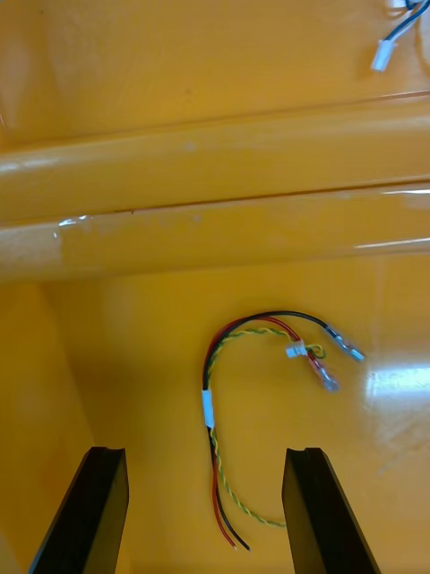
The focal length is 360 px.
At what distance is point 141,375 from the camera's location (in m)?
0.174

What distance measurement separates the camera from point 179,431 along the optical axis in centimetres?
18.7

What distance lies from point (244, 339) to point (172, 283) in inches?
1.64

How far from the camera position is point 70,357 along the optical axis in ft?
0.564

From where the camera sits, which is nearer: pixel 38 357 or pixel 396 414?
pixel 38 357

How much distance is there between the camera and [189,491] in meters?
0.204

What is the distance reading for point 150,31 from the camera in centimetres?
12.0

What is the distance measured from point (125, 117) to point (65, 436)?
0.142 meters

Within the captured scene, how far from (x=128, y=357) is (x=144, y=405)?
0.030 m

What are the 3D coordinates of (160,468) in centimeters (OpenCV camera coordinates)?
(-2.6, 10.3, 19.8)

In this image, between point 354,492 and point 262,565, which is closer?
point 354,492

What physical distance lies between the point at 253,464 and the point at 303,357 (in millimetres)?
73

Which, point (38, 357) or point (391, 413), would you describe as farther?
point (391, 413)

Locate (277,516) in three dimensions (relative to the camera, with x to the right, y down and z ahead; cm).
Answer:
(4.1, 13.6, 20.7)

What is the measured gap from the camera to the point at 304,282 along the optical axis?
0.492 ft

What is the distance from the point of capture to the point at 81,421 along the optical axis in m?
0.181

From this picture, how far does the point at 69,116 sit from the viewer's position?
133 millimetres

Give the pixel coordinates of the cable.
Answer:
(210, 408)
